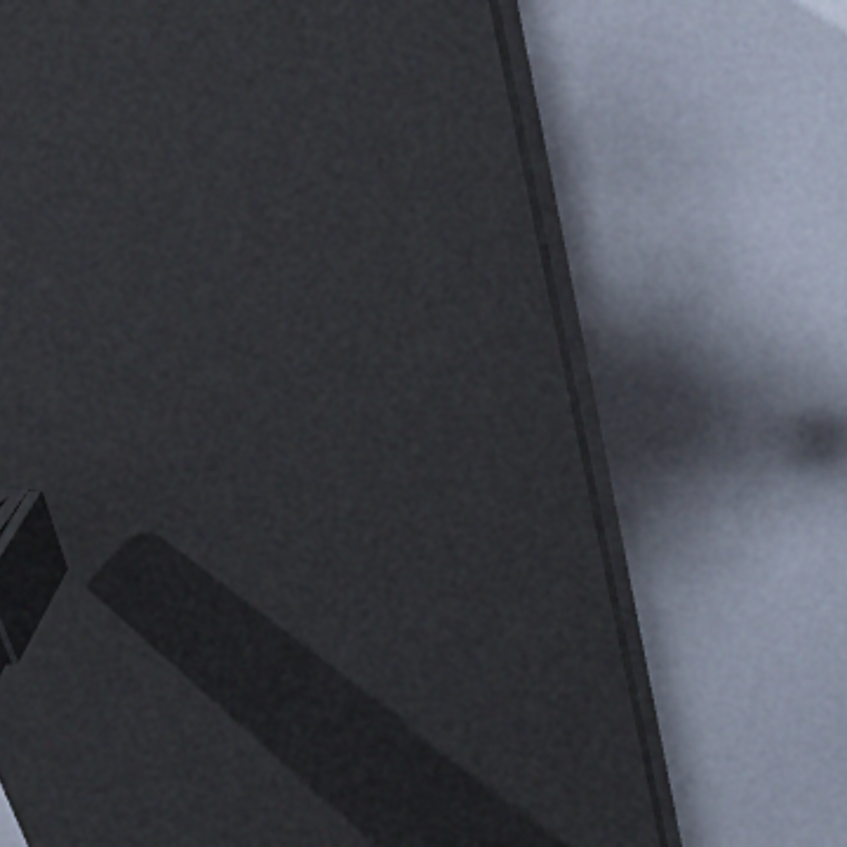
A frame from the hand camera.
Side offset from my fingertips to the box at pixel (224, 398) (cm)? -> Left 2.5 centimetres
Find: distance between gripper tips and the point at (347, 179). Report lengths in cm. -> 3.9 centimetres
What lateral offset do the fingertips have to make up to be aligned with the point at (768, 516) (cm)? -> Right 4.0 centimetres
